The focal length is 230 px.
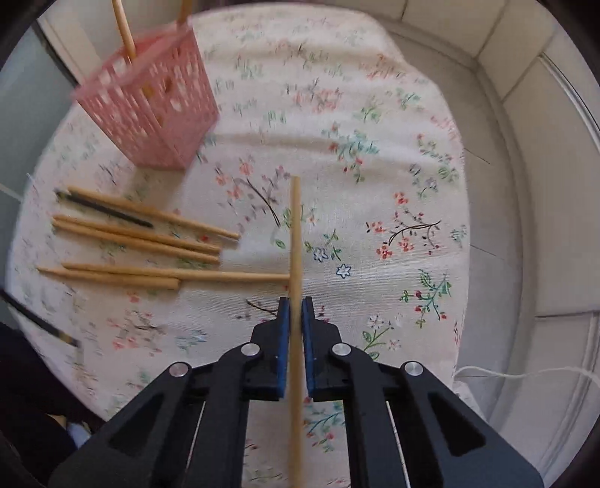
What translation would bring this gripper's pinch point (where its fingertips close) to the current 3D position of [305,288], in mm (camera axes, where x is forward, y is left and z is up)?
(9, -5, 12)

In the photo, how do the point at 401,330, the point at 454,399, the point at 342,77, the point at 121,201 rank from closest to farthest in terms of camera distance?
1. the point at 454,399
2. the point at 401,330
3. the point at 121,201
4. the point at 342,77

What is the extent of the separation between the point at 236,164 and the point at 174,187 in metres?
0.052

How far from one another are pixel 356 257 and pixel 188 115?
0.163 metres

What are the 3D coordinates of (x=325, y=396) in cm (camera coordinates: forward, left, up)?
(6.4, -1.0, -4.9)

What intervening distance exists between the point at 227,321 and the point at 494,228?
620 millimetres

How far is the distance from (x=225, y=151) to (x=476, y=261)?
1.768 ft

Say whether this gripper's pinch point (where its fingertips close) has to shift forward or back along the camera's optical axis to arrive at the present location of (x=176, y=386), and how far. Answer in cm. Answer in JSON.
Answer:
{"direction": "back", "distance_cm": 7.3}

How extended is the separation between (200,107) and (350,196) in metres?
0.140

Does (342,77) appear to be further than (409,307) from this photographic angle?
Yes

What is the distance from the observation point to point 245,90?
0.178 metres

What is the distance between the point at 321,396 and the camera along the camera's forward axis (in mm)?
64

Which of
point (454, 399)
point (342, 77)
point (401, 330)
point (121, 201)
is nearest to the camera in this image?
point (454, 399)

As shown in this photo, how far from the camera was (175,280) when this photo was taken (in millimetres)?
139

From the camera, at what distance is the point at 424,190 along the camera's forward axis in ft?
0.494

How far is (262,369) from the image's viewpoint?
7.1cm

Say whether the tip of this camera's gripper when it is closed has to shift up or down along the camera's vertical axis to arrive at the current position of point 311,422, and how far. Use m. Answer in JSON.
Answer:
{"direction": "down", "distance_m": 0.075}

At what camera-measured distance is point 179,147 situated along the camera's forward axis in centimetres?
14.7

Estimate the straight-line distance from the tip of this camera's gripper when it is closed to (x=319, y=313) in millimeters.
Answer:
14

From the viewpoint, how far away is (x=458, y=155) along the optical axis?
0.159 m

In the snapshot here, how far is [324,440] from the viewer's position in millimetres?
113

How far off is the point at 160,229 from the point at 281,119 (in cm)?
12.7

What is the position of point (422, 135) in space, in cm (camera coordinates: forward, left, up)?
(16.2, -11.0, 9.8)

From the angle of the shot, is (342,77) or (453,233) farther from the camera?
(342,77)

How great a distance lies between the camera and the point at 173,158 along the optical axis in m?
0.149

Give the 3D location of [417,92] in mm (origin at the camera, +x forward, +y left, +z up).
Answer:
(180, -131, 167)

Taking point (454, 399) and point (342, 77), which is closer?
point (454, 399)
